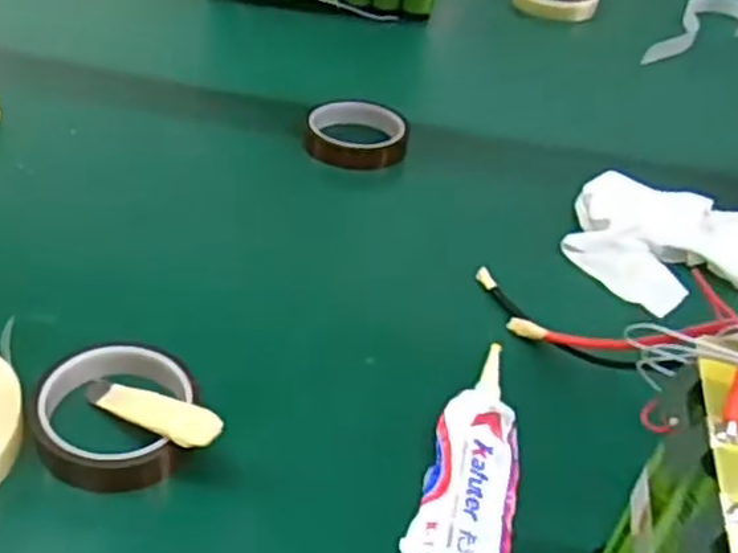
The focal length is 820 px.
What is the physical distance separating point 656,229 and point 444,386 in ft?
0.76

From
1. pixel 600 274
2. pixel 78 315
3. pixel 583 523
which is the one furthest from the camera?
pixel 600 274

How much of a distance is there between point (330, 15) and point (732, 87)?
1.409 ft

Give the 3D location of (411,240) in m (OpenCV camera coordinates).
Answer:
(0.029, -0.028, 0.629)

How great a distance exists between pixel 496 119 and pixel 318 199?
15.08 inches

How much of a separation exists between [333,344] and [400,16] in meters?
0.54

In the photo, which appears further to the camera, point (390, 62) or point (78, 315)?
point (390, 62)

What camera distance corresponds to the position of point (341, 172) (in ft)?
2.26

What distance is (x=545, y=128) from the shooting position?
954 mm

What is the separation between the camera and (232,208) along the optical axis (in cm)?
63.9

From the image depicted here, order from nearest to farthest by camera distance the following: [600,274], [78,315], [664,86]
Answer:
[78,315]
[600,274]
[664,86]

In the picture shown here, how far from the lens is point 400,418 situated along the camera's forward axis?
0.47 metres

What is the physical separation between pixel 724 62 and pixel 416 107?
31.9cm

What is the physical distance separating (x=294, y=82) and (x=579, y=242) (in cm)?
51.6

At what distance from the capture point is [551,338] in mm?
528

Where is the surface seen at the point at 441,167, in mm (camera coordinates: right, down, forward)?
(58, -93, 707)

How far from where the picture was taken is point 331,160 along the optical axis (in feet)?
2.28

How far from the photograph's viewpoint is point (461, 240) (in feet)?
2.05

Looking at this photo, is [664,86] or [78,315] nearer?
[78,315]

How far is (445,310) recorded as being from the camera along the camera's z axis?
0.55 meters

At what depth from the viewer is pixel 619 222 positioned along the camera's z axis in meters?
0.62

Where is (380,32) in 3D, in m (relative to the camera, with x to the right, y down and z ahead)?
(0.011, -0.286, 0.963)
